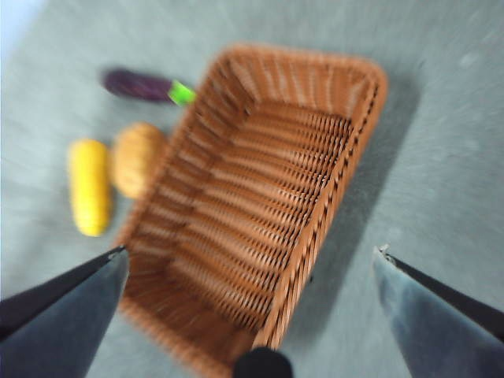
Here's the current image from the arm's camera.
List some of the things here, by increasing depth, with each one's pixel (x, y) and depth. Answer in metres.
brown wicker basket: [226, 235], 0.374 m
yellow corn: [90, 189], 0.437 m
purple eggplant: [120, 82], 0.487 m

